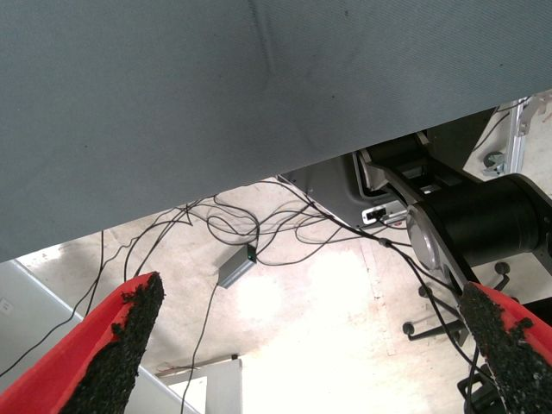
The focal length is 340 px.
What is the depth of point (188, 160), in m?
0.220
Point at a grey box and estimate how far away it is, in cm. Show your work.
Pixel: (235, 268)
Edge pixels: (217, 284), (255, 248)
Size in the image = √((255 - 217)² + (284 - 248)²) = 52 px
Real size ≈ 23.7 cm
Depth = focal length × real size / size in the image = 340 × 23.7 / 52 = 155.0 cm
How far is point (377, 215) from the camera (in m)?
1.002
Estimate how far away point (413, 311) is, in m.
1.860
